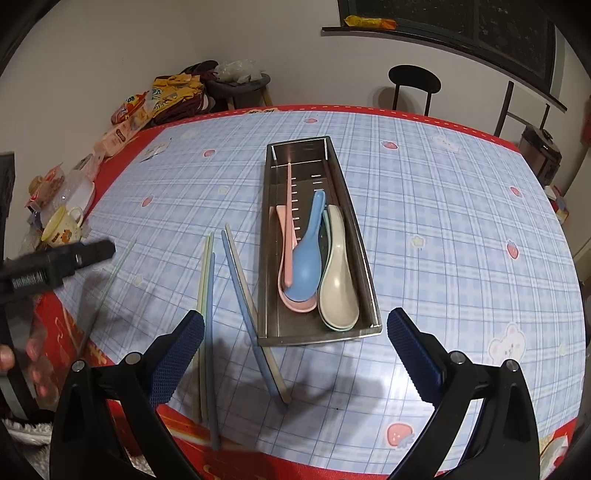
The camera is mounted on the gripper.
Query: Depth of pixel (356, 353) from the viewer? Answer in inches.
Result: around 7.3 inches
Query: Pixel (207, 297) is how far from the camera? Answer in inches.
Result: around 9.2 inches
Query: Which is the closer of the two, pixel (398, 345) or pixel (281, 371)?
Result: pixel (398, 345)
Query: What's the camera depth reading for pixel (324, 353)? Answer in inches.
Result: around 7.5 inches
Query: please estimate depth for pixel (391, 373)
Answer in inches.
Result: around 6.6 inches
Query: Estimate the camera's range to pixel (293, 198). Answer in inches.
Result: around 12.0 inches
